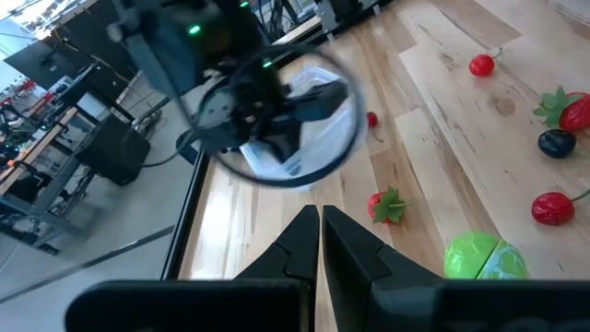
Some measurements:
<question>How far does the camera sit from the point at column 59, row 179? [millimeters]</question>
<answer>approx. 3040 mm</answer>
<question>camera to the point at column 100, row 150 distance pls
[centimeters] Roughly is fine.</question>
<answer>approx. 303 cm</answer>
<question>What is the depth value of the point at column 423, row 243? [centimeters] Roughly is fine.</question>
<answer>approx. 28 cm</answer>
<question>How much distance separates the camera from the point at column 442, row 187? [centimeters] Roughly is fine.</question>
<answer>approx. 30 cm</answer>
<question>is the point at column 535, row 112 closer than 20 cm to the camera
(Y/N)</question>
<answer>N</answer>
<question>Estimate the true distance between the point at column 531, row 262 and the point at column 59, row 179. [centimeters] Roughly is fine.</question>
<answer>approx. 385 cm</answer>
